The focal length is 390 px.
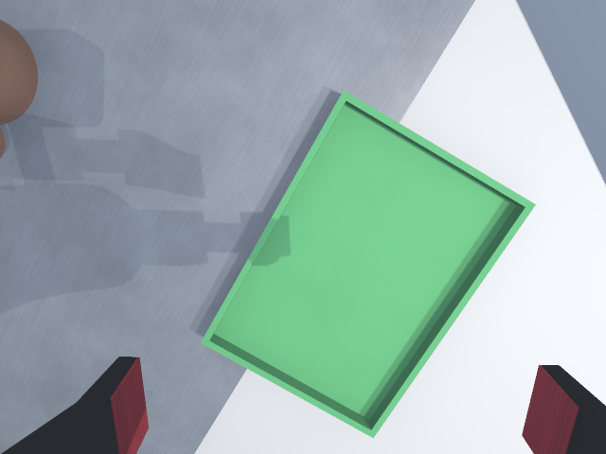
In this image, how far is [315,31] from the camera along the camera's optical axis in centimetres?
23.6

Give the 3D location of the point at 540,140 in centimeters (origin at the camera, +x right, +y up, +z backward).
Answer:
(14.9, 5.4, -24.2)

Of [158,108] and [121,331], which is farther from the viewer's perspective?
[121,331]

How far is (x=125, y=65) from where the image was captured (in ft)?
0.80

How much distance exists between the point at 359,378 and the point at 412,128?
17.4 cm

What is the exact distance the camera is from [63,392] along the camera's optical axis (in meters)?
0.29

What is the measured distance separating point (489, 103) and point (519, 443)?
0.24 metres

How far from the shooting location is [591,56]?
0.48 meters

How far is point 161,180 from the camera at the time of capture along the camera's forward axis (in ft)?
0.84

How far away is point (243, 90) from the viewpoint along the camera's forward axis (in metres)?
0.24

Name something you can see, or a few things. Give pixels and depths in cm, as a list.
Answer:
- tray (365, 266): 25.6 cm

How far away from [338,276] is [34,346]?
22.7 centimetres

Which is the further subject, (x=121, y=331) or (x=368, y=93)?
(x=121, y=331)

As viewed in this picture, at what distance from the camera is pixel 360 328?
264mm

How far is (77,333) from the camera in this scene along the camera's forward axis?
0.911 feet

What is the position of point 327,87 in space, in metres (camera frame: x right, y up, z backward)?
(0.015, 0.087, -0.242)

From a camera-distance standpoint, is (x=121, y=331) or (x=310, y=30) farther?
(x=121, y=331)

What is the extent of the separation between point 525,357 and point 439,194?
0.13 m
